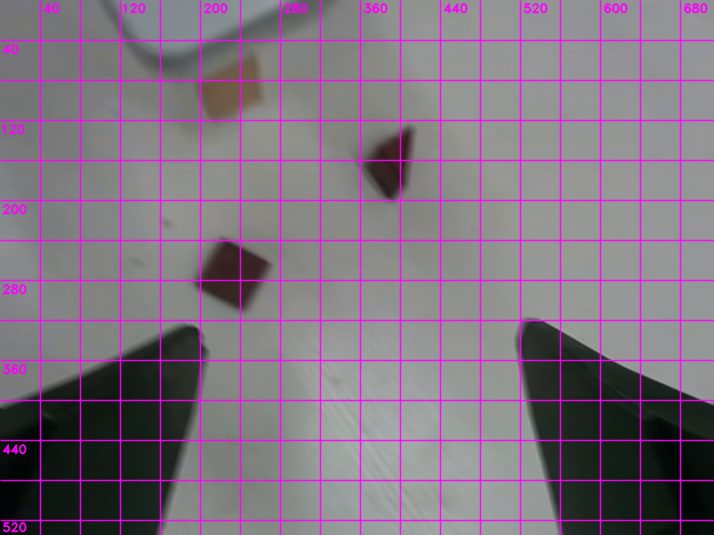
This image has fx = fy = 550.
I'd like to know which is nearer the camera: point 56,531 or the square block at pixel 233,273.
Point 56,531.
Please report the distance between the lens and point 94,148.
Around 311 mm.
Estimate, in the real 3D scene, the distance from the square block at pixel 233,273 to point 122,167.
Around 89 mm.
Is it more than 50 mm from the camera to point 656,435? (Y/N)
Y.
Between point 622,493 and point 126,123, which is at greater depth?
Point 126,123.
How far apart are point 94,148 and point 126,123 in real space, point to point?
Around 23 mm.
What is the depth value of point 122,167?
Around 312 mm.
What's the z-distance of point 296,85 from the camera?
Around 348 mm.
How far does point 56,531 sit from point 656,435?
Around 90 mm.
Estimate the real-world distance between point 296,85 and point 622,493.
Around 313 mm.
